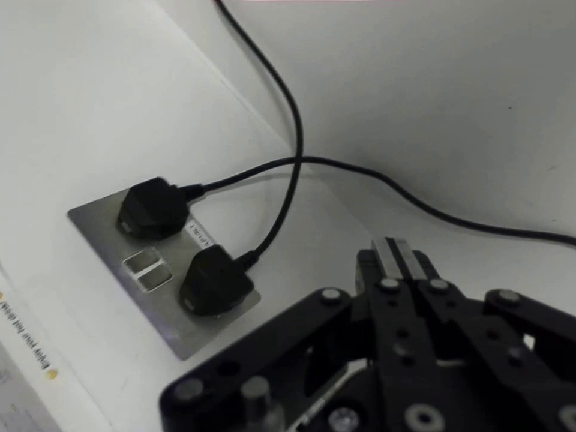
- What distance separates the spot at pixel (431, 80) from the camera? Use cm. Digits only.
= 35.6
- What distance separates the spot at pixel (575, 159) from the camera? Use cm. Digits only.
= 31.0
- What distance separates the spot at pixel (141, 215) from the camera? Use cm. Digits only.
= 33.0
- What distance separates the spot at pixel (392, 194) from the camera? Use cm. Digits only.
= 42.2
- What distance separates the spot at pixel (293, 224) from the camera? Use cm. Digits only.
= 41.9
- What distance separates the spot at pixel (467, 98) from the camera? Use cm. Digits only.
= 34.3
